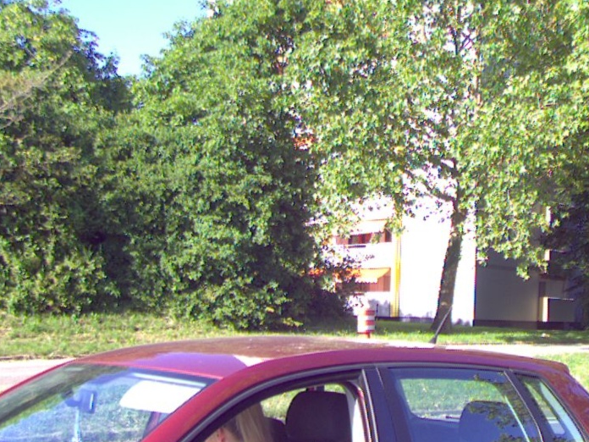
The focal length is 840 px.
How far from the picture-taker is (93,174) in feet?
72.2

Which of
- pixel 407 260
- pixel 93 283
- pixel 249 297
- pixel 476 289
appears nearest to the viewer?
pixel 93 283

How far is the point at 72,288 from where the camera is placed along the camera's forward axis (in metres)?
20.6

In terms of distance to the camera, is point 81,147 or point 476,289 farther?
point 476,289

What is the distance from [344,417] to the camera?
3986 millimetres

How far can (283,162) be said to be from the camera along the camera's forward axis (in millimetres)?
24782

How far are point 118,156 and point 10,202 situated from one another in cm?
345

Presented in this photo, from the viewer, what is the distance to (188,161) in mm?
22887

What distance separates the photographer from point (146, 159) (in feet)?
75.4

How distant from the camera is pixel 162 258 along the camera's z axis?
21.9 meters

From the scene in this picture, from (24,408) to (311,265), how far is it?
23.5 m

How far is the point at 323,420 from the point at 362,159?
18.0 meters

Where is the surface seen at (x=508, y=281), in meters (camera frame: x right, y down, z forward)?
(11.94, 3.30, 47.04)

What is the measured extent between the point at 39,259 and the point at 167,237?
10.7 feet

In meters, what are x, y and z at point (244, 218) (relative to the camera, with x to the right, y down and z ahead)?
(-1.39, -0.03, 23.10)

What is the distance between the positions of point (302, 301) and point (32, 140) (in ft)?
28.0

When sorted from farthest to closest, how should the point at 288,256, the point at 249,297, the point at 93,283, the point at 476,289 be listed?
the point at 476,289 → the point at 288,256 → the point at 249,297 → the point at 93,283

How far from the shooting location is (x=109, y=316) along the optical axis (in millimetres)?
20577

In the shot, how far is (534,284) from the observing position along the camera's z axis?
161 feet

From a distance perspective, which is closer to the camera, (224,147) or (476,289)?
(224,147)

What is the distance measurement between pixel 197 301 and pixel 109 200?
11.2ft

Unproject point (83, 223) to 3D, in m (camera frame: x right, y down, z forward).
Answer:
(-5.43, 0.09, 21.68)

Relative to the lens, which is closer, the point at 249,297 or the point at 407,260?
the point at 249,297
